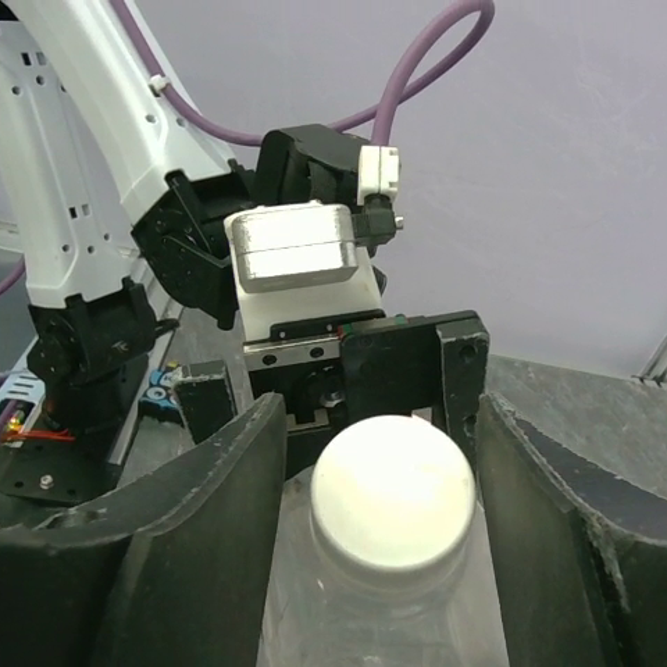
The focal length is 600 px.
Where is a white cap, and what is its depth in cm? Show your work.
Pixel: (392, 493)
Opposite edges: (392, 416), (392, 588)
Span in pixels = 588 − 416 = 172 px
Actual span ≈ 4.0 cm
Distance from the camera = focal length × actual span / span in pixels = 600 × 4.0 / 172 = 14.0 cm
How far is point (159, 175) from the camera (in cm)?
33.6
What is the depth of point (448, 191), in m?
0.774
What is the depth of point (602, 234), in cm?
82.2
